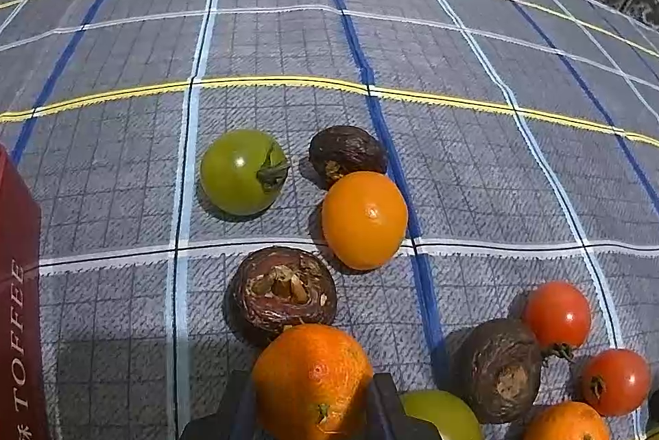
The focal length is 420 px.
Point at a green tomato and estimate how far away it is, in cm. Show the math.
Pixel: (244, 167)
Opposite edges: (213, 202), (275, 140)
Apparent span = √((275 - 213)² + (202 - 140)²) = 88 px
Real span ≈ 3.6 cm
Distance from the camera = focal length × real span / apparent span = 420 × 3.6 / 88 = 17.2 cm
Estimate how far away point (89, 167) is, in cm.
19.0
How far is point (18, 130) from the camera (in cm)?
20.0
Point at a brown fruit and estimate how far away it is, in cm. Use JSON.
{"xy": [496, 365], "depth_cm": 13.4}
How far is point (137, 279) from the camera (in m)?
0.165
